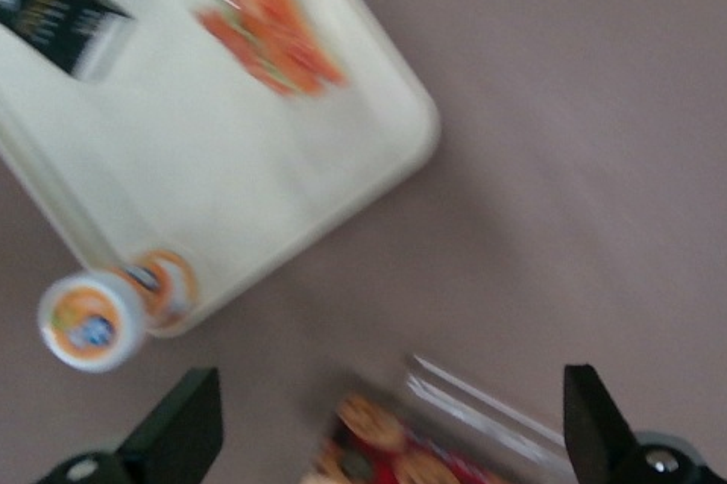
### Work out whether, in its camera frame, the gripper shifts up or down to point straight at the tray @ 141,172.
up

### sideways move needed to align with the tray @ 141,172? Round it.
0.20 m left

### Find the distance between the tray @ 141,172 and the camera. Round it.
0.41 m

